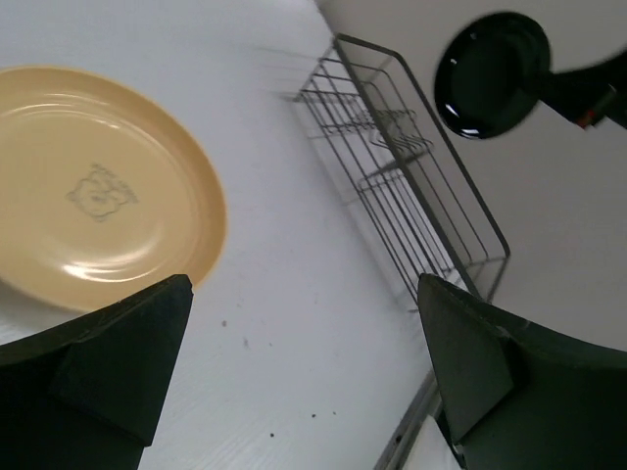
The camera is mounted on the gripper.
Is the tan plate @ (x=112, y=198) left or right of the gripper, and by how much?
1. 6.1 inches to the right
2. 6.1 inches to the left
2
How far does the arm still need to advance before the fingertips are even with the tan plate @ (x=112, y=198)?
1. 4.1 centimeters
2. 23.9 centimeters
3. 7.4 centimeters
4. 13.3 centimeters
4
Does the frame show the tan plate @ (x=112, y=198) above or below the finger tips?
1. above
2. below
1
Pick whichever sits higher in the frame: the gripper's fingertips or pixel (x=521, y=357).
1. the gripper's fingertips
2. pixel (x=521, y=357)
1
